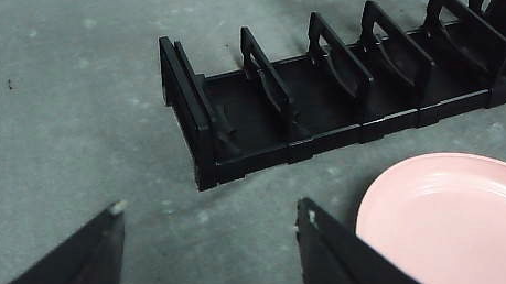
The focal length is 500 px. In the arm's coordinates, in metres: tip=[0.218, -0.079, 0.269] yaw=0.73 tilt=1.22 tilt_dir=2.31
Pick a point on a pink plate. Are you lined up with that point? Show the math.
Pink plate: pixel (469, 239)
Where the gripper would land, going straight down: below the picture
Error right in the picture ≈ 0.192 m
Error up in the picture ≈ 0.147 m
Picture right, in the arm's axes = (cos(yaw), sin(yaw)) = (cos(0.73), sin(0.73)) = (0.745, 0.667)
Picture up, in the arm's axes = (-sin(yaw), cos(yaw)) = (-0.667, 0.745)
Move = error right · picture right + error up · picture up = 0.192 · (0.745, 0.667) + 0.147 · (-0.667, 0.745) = (0.045, 0.238) m
Goal = tip + move = (0.218, -0.079) + (0.045, 0.238) = (0.263, 0.159) m
Length of the move = √(0.045² + 0.238²) = 0.242 m
Lined up (within 0.02 m)? 0.242 ≥ 0.02, so no
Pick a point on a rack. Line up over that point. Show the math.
Rack: pixel (348, 78)
Where the gripper would land, going straight down: below the picture
Error right in the picture ≈ 0.122 m
Error up in the picture ≈ 0.289 m
Picture right, in the arm's axes = (cos(yaw), sin(yaw)) = (cos(0.73), sin(0.73)) = (0.745, 0.667)
Picture up, in the arm's axes = (-sin(yaw), cos(yaw)) = (-0.667, 0.745)
Move = error right · picture right + error up · picture up = 0.122 · (0.745, 0.667) + 0.289 · (-0.667, 0.745) = (-0.102, 0.297) m
Goal = tip + move = (0.218, -0.079) + (-0.102, 0.297) = (0.116, 0.218) m
Length of the move = √((-0.102)² + 0.297²) = 0.314 m
Already lined up (within 0.02 m)? 0.314 ≥ 0.02, so no
